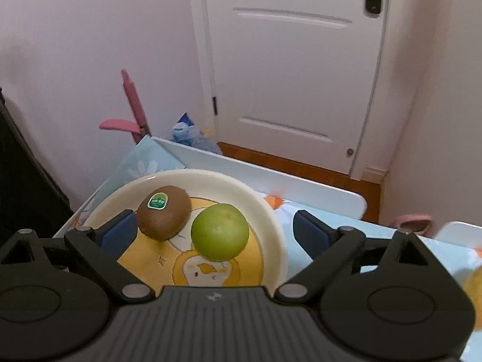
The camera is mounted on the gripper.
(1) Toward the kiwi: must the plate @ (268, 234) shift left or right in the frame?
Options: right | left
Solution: left
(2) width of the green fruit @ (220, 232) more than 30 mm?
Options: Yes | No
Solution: Yes
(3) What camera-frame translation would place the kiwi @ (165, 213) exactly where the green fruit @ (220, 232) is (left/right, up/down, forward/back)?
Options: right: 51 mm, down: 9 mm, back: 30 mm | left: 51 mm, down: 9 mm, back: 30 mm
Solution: right: 51 mm, down: 9 mm, back: 30 mm
